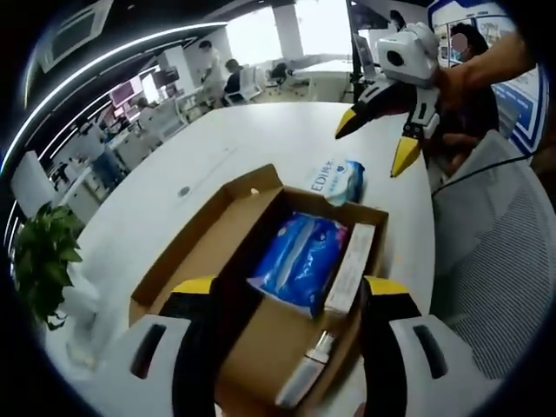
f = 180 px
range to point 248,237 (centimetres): 23
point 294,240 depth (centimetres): 24
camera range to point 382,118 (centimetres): 58
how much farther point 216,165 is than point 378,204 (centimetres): 20
